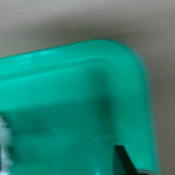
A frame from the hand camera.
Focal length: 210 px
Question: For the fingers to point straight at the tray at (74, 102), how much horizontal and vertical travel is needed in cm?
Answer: 1.4 cm to the right; 2.9 cm up

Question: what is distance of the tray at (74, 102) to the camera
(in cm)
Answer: Around 20.4 cm

